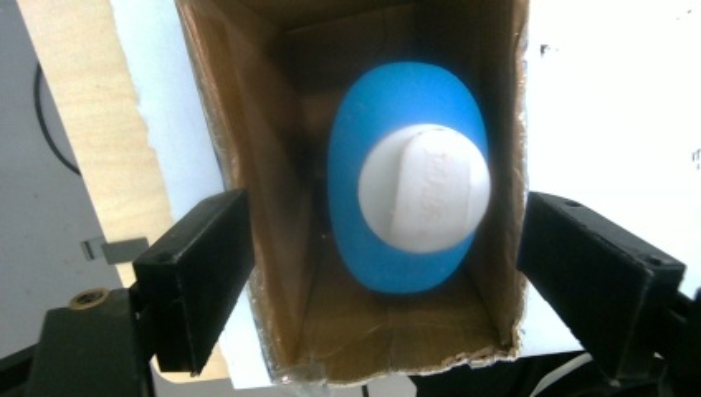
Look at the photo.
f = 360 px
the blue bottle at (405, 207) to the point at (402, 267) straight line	45 mm
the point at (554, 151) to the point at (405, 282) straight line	207 mm
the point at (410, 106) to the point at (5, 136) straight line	1343 mm
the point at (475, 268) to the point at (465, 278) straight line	17 mm
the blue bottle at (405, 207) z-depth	85 mm
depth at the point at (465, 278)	182 mm
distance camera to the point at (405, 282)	129 mm
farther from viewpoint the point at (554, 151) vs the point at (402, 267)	the point at (554, 151)
